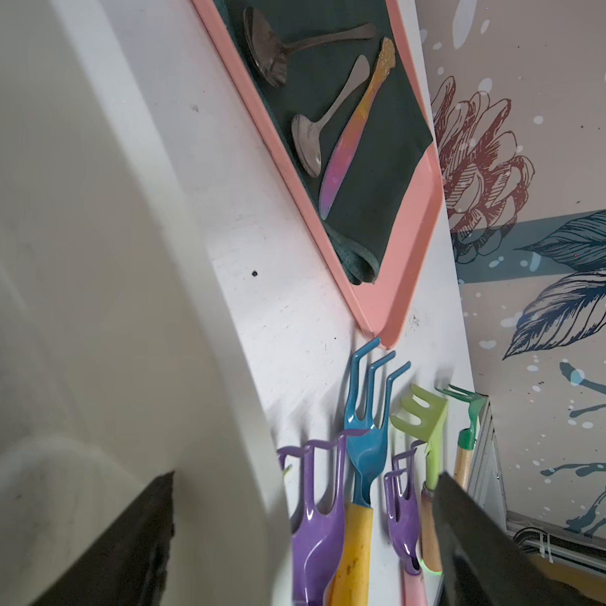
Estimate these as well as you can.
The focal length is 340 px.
- The gripper needs to line up with the yellow handle at pixel (x=352, y=582); what side-to-side move does that take? Answer in centimetres. Return JSON. Count right as positive.
- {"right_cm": 3.2}
- Must the end effector translate rightward to align with the dark green cloth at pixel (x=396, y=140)? Return JSON.
- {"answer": true}
- By how much should the gripper move forward to bring its tips level with the dark green cloth? Answer in centimetres. Return JSON.
- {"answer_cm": 29.8}
- Would the hand remain short of the yellow handle at pixel (x=352, y=582) following a 4.3 cm forward move along its axis? Return JSON.
- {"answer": true}
